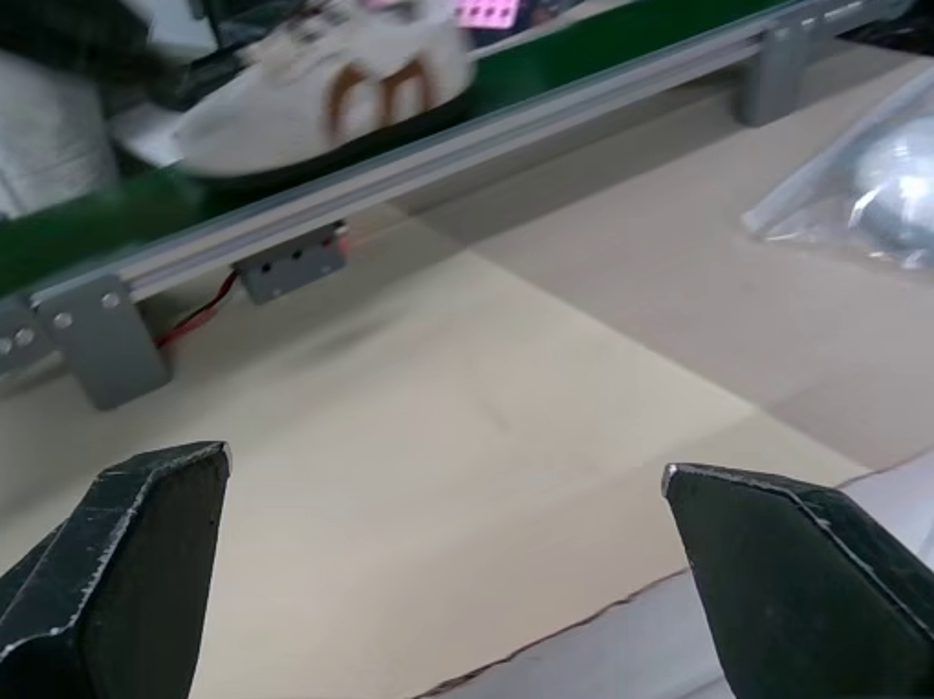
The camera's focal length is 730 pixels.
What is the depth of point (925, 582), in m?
0.07
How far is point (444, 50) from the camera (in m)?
0.35
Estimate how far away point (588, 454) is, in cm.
28.6
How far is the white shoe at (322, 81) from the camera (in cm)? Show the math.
True span ≈ 14.9 cm
Opposite edges: (174, 136), (460, 31)
Span in the image = √((460 − 174)² + (136 − 31)²) = 305 px
Depth = focal length × true span ÷ span in the image = 730 × 14.9 ÷ 305 = 35.7 cm
